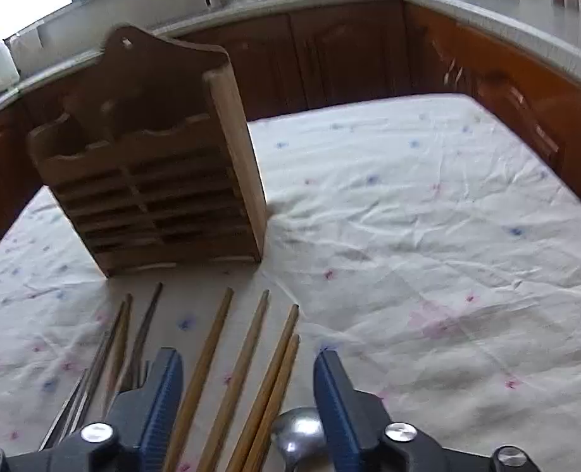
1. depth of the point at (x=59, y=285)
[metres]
0.307m.
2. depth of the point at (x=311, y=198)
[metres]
0.337m.
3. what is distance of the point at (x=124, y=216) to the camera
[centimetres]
26.6cm.
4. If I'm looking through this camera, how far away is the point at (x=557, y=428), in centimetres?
14.7cm.
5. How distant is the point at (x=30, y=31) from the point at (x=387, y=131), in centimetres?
201.3cm.
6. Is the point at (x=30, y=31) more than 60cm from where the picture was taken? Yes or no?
Yes.
